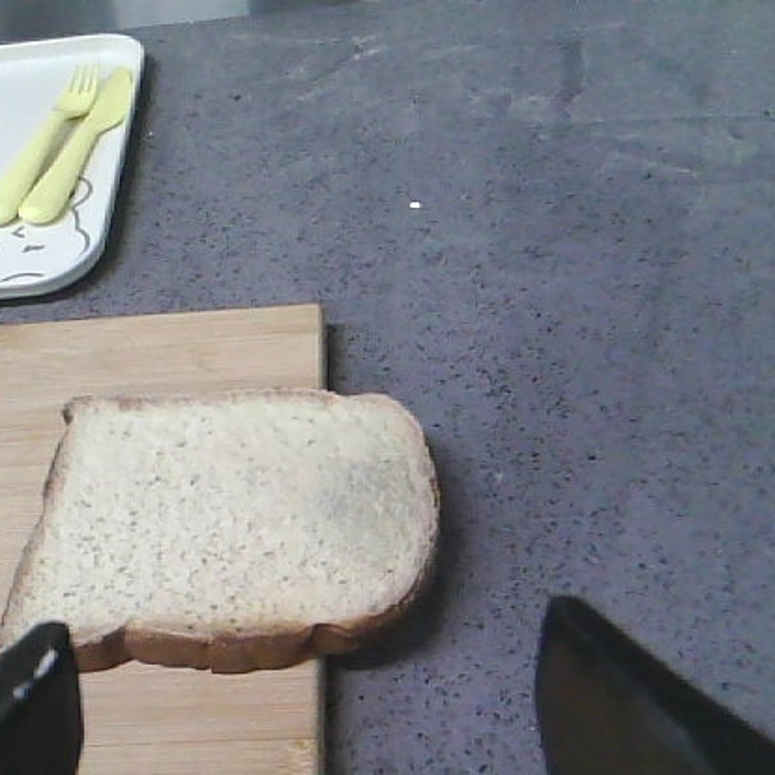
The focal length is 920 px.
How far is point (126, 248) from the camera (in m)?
0.483
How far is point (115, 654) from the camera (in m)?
0.294
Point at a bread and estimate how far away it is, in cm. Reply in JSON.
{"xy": [238, 532], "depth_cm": 30.8}
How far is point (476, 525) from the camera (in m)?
0.338
